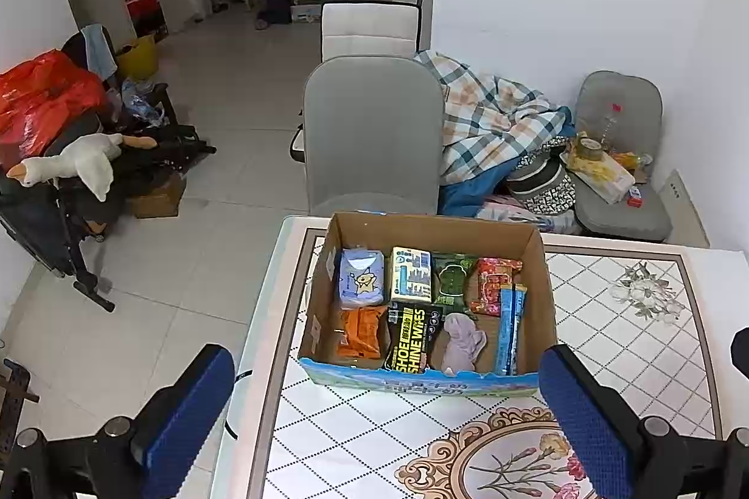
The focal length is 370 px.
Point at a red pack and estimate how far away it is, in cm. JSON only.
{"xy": [494, 285], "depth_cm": 55.7}
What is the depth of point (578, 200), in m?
1.106
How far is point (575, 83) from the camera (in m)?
1.110
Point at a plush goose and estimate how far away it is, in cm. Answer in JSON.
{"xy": [72, 165], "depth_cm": 104.6}
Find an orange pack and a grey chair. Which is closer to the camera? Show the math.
Orange pack: pixel (362, 333), depth ≈ 49.8 cm
Grey chair: pixel (373, 135), depth ≈ 95.6 cm
Comparison: 49.8 < 95.6
Closer to the camera: orange pack
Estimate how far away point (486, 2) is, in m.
0.977
